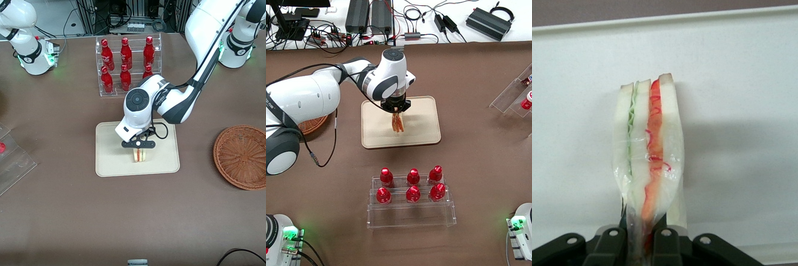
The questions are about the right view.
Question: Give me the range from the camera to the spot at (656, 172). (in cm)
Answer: 13.9 centimeters or so.

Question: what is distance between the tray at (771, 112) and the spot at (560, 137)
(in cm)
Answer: Just about 21.8 centimeters.

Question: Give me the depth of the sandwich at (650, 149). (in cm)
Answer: About 14.8 centimeters.

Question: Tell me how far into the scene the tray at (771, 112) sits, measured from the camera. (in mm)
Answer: Its depth is about 237 millimeters.

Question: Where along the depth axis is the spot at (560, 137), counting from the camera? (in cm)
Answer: About 24.2 centimeters from the camera.

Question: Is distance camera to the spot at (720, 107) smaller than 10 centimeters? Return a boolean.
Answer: False

